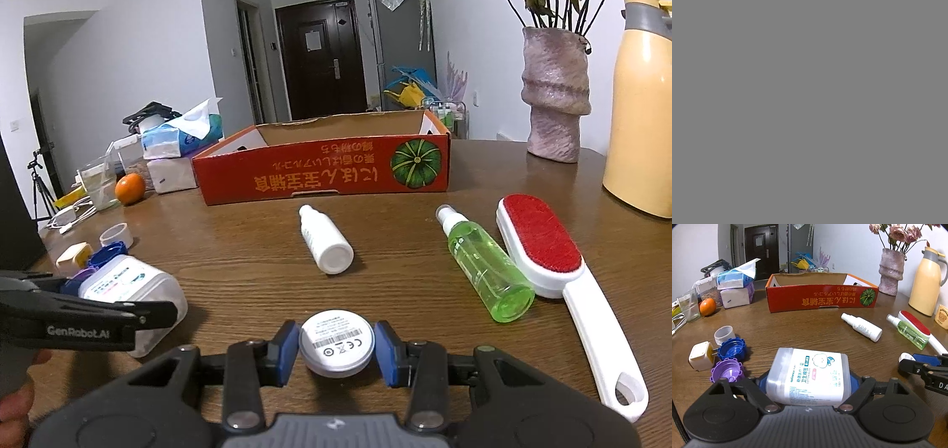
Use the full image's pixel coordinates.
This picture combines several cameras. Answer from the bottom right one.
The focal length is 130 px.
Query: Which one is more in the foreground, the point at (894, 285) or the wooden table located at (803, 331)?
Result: wooden table located at (803, 331)
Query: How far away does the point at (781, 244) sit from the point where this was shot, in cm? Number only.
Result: 350.8
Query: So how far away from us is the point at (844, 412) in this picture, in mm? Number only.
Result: 57
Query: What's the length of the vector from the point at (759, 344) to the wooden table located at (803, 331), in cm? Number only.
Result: 9.3
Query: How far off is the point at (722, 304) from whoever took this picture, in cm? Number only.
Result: 39.5
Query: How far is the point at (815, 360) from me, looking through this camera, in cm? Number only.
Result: 13.1
